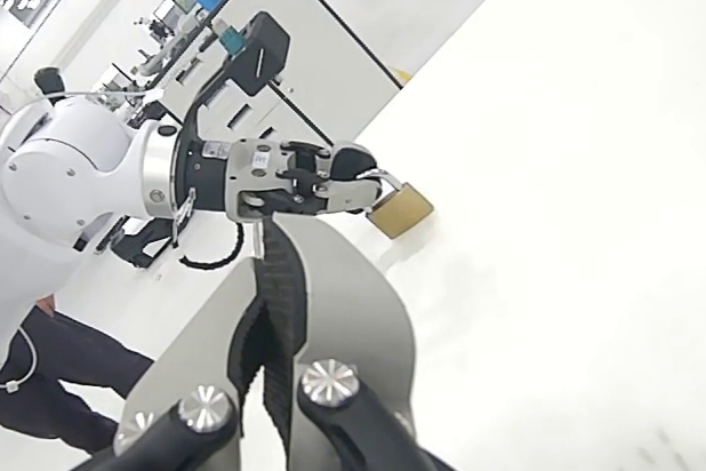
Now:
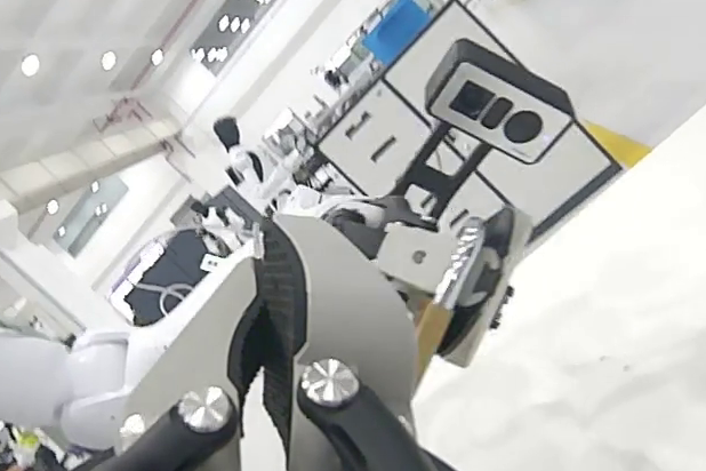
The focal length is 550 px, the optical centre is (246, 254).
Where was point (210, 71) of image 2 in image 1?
[22, 22]
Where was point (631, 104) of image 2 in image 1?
[423, 53]
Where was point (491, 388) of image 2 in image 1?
hidden
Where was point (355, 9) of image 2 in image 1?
out of view
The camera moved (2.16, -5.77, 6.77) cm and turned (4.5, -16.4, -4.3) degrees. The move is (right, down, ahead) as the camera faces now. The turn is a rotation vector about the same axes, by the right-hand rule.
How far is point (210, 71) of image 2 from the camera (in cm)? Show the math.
In image 1: (22, 22)
Lens distortion: too large to triangulate
Depth by eye ≈ 598.2 cm
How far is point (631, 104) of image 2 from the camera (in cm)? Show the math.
In image 1: (423, 53)
Lens distortion: small
With the camera's turn undone = (423, 53) rotated by (-4.5, 16.4, 4.3) degrees = (628, 96)
Shift in y = 96 − 104 = -8 px, too small to triangulate
Depth by eye ≈ 218.8 cm
